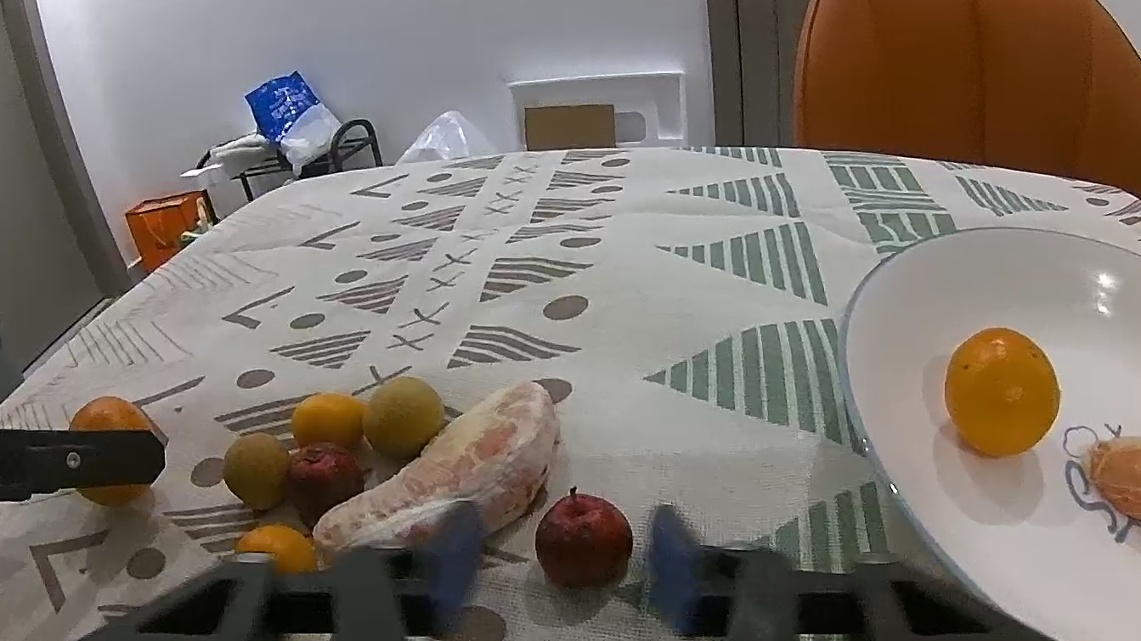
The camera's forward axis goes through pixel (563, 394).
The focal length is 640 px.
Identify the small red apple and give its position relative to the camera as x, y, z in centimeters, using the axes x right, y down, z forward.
(0.3, 4.4, 15.4)
